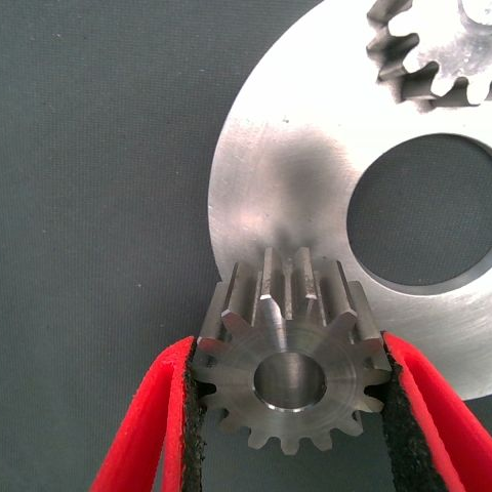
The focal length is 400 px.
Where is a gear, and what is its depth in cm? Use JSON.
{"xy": [290, 354], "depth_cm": 8.6}
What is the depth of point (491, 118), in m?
0.104
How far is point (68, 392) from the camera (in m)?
0.161
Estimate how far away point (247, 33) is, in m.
0.110
